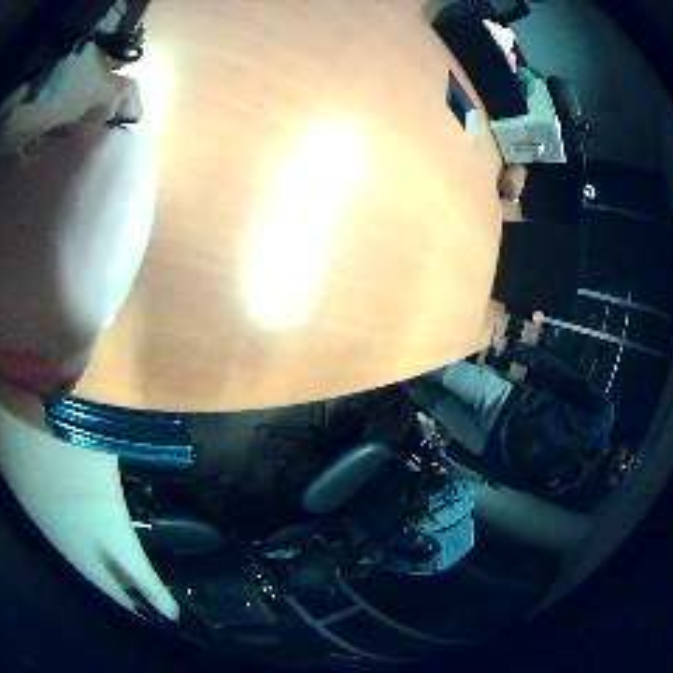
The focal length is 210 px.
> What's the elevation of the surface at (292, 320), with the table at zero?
0.000 m.
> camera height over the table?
0.198 m.
